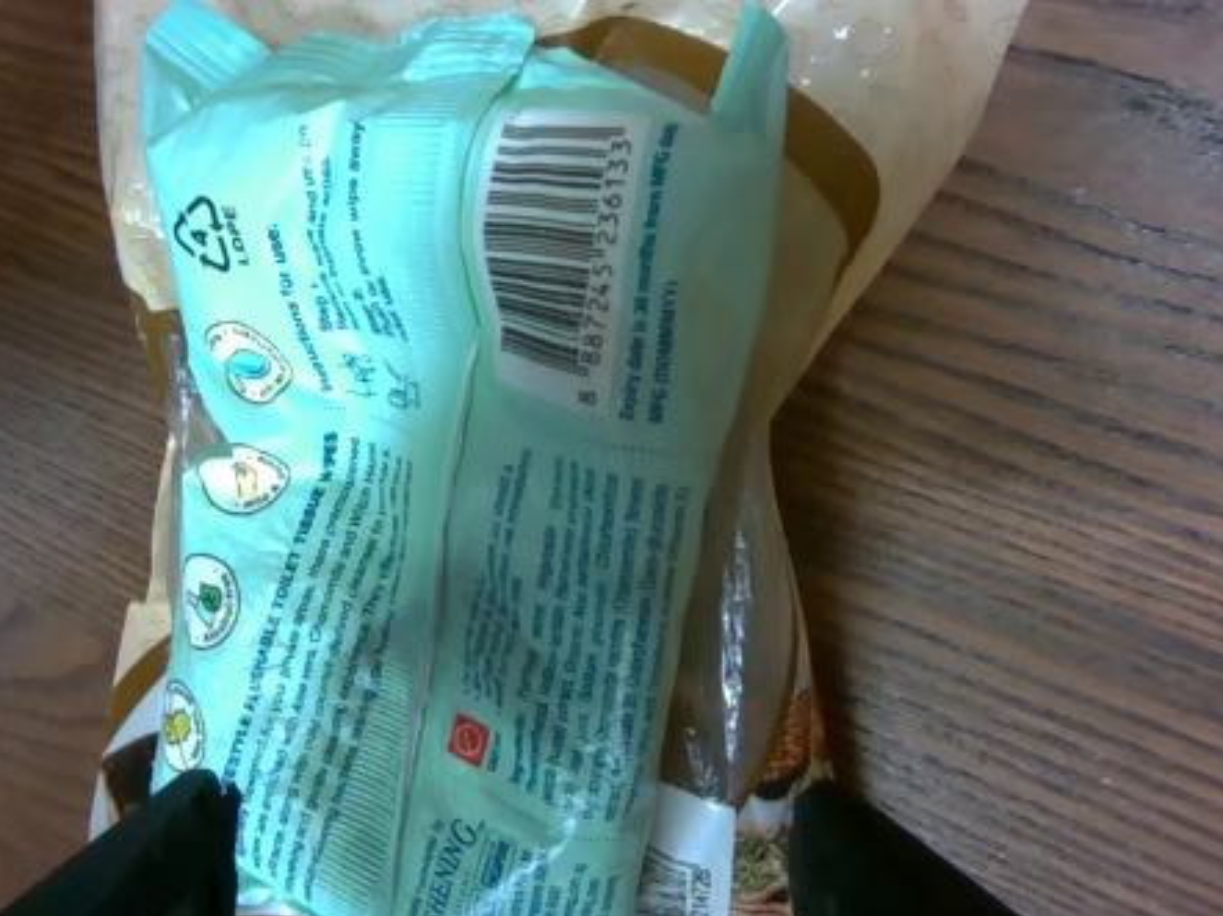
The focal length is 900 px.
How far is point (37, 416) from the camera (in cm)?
20.8
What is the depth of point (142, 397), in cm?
19.3
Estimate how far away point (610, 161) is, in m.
0.084
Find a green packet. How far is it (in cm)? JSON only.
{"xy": [469, 225], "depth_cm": 9.0}
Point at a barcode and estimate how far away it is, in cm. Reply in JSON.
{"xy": [560, 178], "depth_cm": 8.6}
